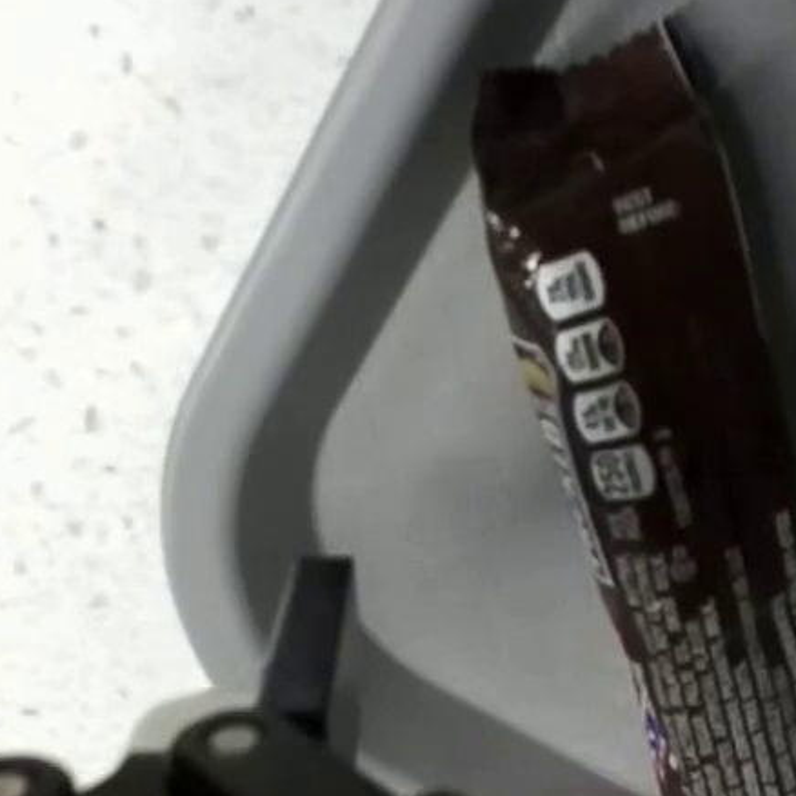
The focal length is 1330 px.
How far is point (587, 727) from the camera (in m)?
0.22
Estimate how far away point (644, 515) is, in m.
0.17
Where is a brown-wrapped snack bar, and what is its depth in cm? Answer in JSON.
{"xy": [678, 487], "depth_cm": 17.1}
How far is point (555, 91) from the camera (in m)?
0.17
